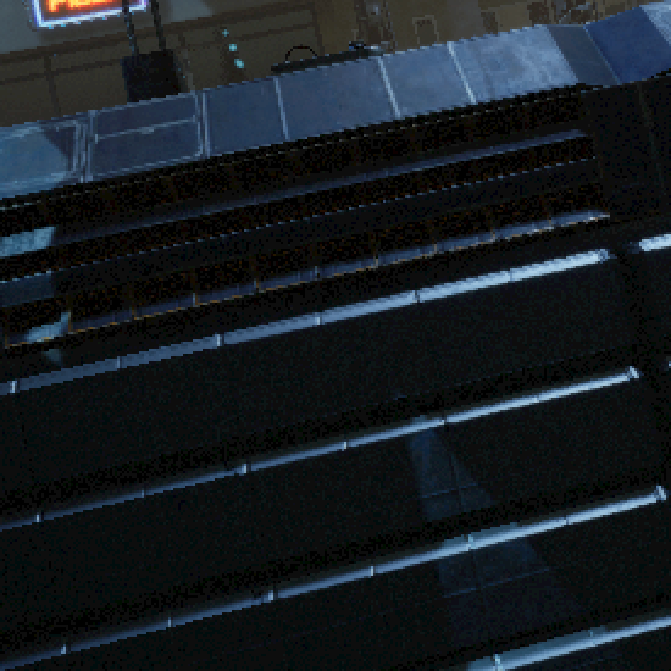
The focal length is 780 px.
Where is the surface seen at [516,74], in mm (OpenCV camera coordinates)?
(1591, -2293, 6514)

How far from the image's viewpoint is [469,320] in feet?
19.5

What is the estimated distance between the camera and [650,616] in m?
6.07

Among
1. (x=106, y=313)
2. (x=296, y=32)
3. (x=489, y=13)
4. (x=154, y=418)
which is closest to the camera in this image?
(x=154, y=418)

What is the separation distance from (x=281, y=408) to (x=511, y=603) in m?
2.27

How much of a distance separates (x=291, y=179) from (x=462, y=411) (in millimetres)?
2330

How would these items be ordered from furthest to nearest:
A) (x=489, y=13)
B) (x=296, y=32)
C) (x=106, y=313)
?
(x=489, y=13)
(x=296, y=32)
(x=106, y=313)

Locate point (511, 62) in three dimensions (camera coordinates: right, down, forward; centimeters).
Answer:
(157, -244, 662)

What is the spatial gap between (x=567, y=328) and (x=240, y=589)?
3162mm

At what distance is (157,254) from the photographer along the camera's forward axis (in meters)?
6.40

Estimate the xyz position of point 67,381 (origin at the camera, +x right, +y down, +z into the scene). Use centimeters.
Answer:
(-192, 31, 601)

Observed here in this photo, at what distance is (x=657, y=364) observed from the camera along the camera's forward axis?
606 cm

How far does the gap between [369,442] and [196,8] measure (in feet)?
40.3

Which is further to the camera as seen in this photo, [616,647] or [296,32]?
[296,32]

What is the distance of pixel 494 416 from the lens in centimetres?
596

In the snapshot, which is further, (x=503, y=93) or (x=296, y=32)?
(x=296, y=32)

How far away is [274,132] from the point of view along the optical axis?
21.3 feet

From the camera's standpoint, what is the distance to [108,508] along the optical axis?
19.8ft

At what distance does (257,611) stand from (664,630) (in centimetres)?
308

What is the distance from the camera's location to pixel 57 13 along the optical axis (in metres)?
15.3

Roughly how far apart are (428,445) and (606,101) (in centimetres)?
323

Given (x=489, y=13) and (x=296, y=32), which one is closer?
(x=296, y=32)

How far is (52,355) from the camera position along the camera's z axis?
253 inches
